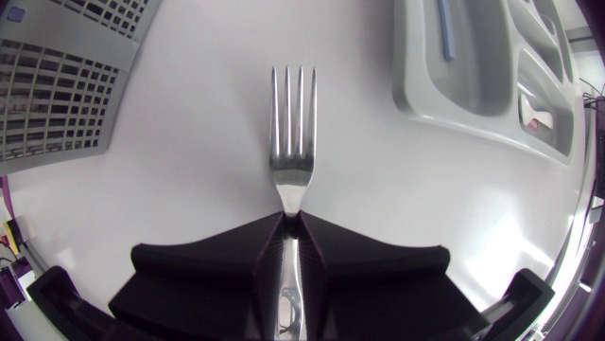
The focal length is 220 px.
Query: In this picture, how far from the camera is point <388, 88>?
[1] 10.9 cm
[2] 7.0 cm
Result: 1
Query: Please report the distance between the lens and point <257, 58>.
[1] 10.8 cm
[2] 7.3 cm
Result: 1
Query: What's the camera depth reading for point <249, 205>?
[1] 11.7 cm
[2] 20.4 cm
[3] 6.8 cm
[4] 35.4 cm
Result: 1
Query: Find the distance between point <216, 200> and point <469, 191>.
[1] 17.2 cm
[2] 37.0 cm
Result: 1
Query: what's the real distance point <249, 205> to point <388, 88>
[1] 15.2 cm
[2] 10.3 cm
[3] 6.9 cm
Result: 2
